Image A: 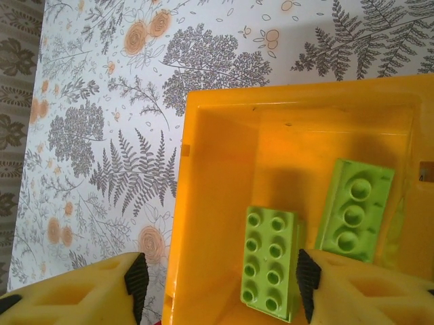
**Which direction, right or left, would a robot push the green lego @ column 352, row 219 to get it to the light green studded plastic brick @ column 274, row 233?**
left

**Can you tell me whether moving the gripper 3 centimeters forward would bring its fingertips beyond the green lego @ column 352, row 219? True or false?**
false

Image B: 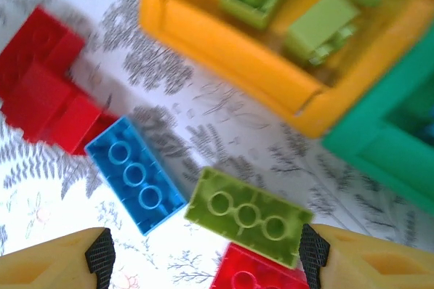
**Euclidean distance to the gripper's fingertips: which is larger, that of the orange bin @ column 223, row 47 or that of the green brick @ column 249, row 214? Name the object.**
the orange bin

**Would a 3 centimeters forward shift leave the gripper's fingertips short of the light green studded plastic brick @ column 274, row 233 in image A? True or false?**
true

